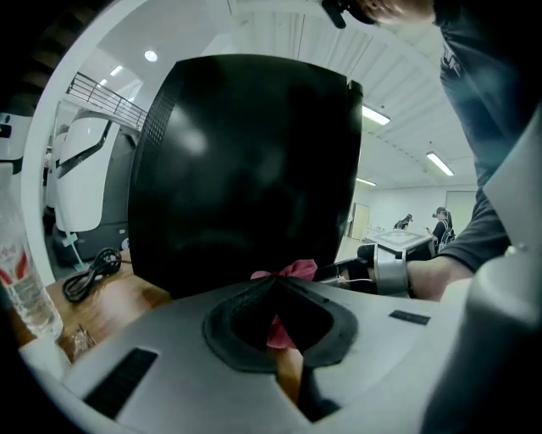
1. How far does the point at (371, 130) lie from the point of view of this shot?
209.3 cm.
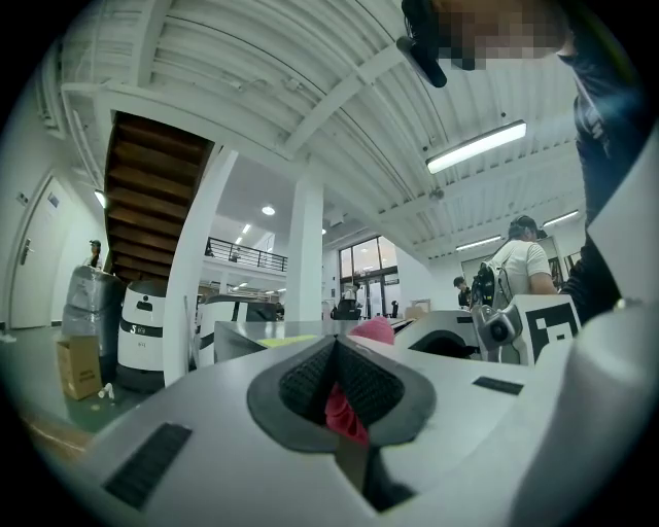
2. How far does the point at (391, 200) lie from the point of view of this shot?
246.4 cm.
